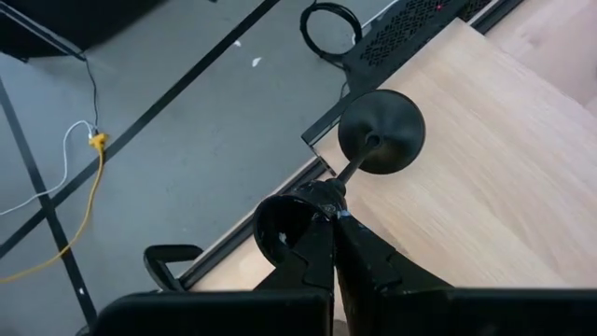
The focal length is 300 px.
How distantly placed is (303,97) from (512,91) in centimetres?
124.7

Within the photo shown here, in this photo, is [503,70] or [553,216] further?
[503,70]

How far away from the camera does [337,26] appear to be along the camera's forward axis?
147.7 cm

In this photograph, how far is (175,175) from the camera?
1.596m

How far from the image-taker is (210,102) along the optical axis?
1622 millimetres

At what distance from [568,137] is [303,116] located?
1.242 m

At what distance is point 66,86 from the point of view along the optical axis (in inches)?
78.38

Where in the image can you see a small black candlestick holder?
(379, 133)

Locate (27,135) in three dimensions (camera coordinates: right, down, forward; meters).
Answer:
(-1.834, -0.236, 2.005)

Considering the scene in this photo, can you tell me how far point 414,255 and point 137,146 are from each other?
1.789m

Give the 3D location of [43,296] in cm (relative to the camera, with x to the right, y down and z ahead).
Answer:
(-146.2, 71.1, 169.8)

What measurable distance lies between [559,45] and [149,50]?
199.1cm

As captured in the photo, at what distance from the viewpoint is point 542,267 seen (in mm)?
237

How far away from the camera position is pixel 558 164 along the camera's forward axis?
9.78 inches

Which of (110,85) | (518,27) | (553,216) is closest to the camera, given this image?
(553,216)

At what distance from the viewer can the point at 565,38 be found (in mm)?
403

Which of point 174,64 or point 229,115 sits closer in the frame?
point 229,115

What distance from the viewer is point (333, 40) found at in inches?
57.76
